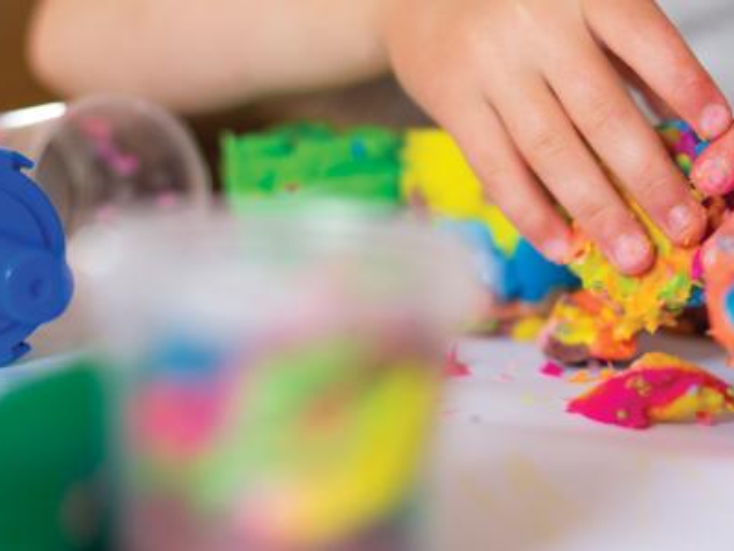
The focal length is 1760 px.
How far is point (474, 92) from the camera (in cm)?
53.1
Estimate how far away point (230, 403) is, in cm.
31.5
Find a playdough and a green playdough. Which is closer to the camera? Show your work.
Playdough: at (626, 292), depth: about 48.7 cm
Green playdough: at (314, 164), depth: about 60.4 cm
Depths: 48.7 < 60.4
Closer: playdough
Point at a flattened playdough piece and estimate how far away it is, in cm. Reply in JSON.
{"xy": [657, 395], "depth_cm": 44.6}
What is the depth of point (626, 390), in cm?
44.5
